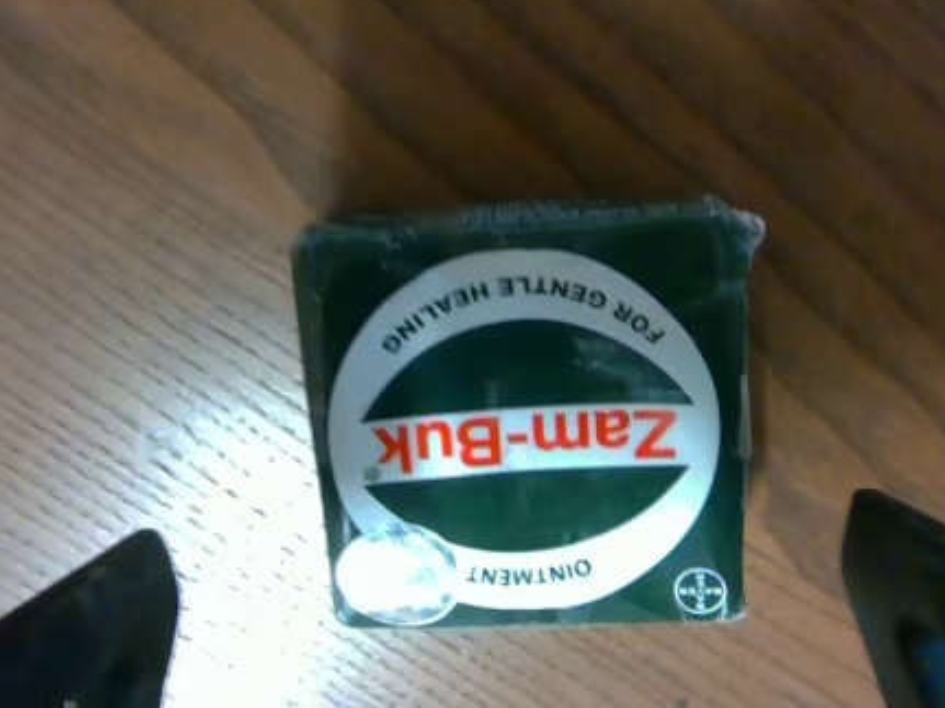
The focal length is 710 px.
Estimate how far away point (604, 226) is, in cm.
9.8
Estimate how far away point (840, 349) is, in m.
0.125
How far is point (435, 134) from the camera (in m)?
0.118
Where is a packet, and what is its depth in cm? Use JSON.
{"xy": [522, 327], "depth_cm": 10.1}
